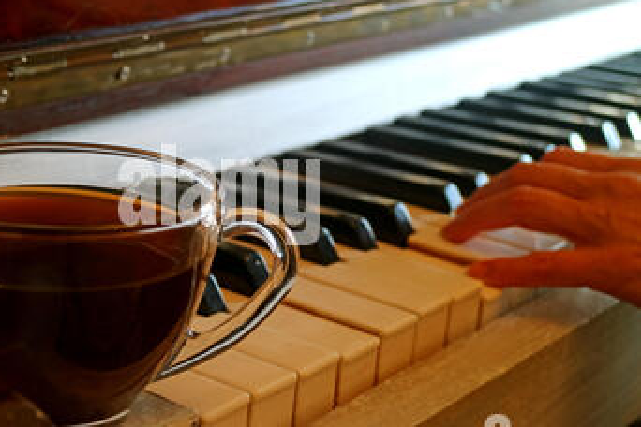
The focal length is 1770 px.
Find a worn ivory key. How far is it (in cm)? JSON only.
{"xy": [392, 291], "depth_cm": 62.3}
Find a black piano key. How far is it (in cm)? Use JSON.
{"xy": [355, 203], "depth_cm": 70.1}
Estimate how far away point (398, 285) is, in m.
0.630
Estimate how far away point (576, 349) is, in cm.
66.8
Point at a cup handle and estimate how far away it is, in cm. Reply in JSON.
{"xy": [261, 294], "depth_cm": 51.7}
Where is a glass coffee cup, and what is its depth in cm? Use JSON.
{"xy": [74, 266], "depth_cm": 45.4}
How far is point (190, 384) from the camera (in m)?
0.533
